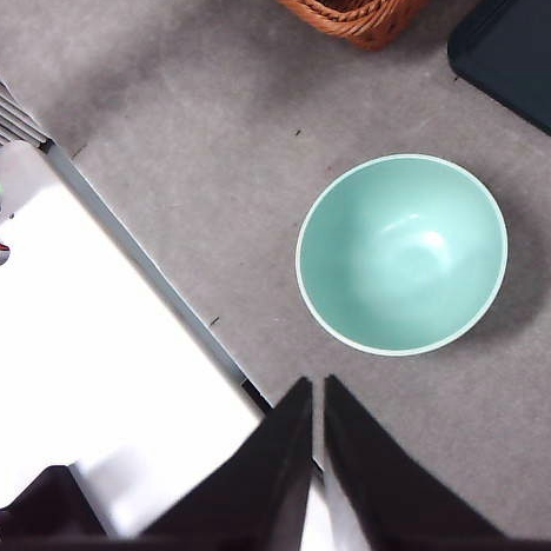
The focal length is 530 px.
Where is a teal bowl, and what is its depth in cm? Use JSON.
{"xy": [402, 250], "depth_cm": 35.6}
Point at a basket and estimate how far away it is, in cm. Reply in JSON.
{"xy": [367, 15], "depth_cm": 34.9}
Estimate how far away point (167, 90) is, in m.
0.469
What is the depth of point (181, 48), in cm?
47.9
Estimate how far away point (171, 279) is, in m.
0.407
